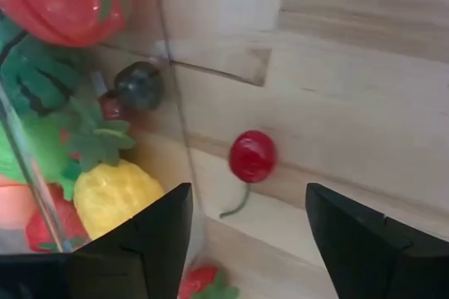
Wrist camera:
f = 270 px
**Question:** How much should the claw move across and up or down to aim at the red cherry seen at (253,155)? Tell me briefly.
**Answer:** You'd go 0.001 m left and 0.009 m up.

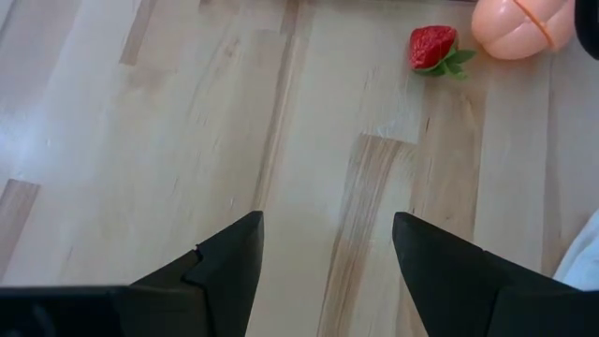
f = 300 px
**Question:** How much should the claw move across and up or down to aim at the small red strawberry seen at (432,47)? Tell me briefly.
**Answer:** You'd go 0.074 m right and 0.064 m up.

